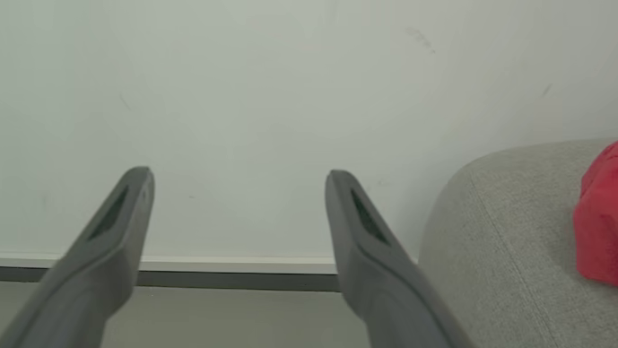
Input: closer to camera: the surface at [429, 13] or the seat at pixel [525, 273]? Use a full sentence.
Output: Measured from the camera, the closer of the surface at [429, 13] and the seat at pixel [525, 273] is the seat at pixel [525, 273].
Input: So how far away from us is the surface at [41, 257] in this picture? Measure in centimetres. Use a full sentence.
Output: The distance between the lens and the surface at [41, 257] is 79.0cm.
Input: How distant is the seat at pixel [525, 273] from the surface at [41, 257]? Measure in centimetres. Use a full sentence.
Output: The vector from the surface at [41, 257] to the seat at pixel [525, 273] has a length of 80.7cm.
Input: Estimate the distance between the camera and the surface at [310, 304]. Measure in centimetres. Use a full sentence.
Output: From the viewpoint of this photo, the surface at [310, 304] is 76.6cm away.
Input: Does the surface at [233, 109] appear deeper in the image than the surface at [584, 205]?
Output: yep
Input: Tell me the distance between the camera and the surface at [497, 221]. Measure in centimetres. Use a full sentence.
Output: From where the picture was taken, the surface at [497, 221] is about 40.9cm away.
